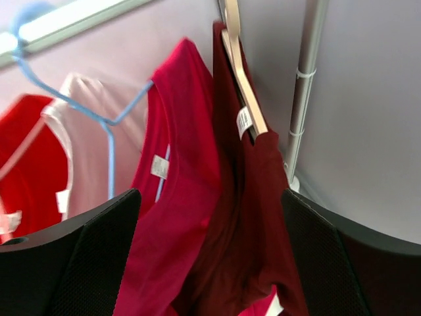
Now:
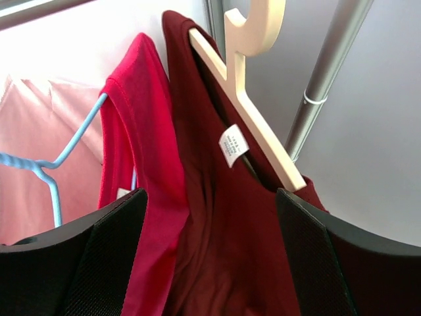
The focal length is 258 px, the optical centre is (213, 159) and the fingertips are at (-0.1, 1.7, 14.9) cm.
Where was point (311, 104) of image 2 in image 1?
[302, 78]
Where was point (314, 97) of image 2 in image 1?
[304, 70]
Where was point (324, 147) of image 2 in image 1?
[324, 119]
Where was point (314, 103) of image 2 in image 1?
[305, 77]
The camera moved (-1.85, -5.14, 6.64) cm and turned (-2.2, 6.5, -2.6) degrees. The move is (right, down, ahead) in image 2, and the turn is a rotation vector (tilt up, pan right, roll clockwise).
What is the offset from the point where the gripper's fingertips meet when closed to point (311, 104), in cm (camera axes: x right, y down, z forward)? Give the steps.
Same point in image 1: (302, 78)
Lens distortion: small
Corrected for the turn = (302, 78) rotated by (2.2, -6.5, 2.6) degrees = (275, 73)
Shift in x = 275 - 311 = -36 px
Pixels from centre = 275 - 213 = 62 px
Depth = (focal length × move right - pixels from centre × move ahead) / shift = (258 × (-1.85) - 62 × 6.64) / (-36) = (-477.3 - 411.68) / (-36) = -888.98 / (-36) = 24.7 cm
Right of the camera = (x - centre x) × depth / focal length = (311 - 213) × 24.7 / 258 = 9.4 cm
Down from the camera = (y - centre y) × depth / focal length = (104 - 159) × 24.7 / 258 = -5.3 cm
Offset = (right, down, depth) - fingertips = (9.4, -5.3, 24.7) - (-0.1, 1.7, 14.9) = (9.5, -7.0, 9.8) cm
If I closed now, would that point be between the fingertips? no
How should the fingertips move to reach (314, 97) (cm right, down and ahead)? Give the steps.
Same point in image 1: (304, 70)
Lens distortion: small
Corrected for the turn = (304, 70) rotated by (2.2, -6.5, 2.6) degrees = (277, 65)
Shift in x = 277 - 314 = -37 px
Pixels from centre = 277 - 213 = 64 px
Depth = (focal length × move right - pixels from centre × move ahead) / shift = (258 × (-1.85) - 64 × 6.64) / (-37) = (-477.3 - 424.96) / (-37) = -902.26 / (-37) = 24.4 cm
Right of the camera = (x - centre x) × depth / focal length = (314 - 213) × 24.4 / 258 = 9.6 cm
Down from the camera = (y - centre y) × depth / focal length = (97 - 159) × 24.4 / 258 = -5.9 cm
Offset = (right, down, depth) - fingertips = (9.6, -5.9, 24.4) - (-0.1, 1.7, 14.9) = (9.7, -7.6, 9.5) cm
If I closed now, would that point be between the fingertips? no
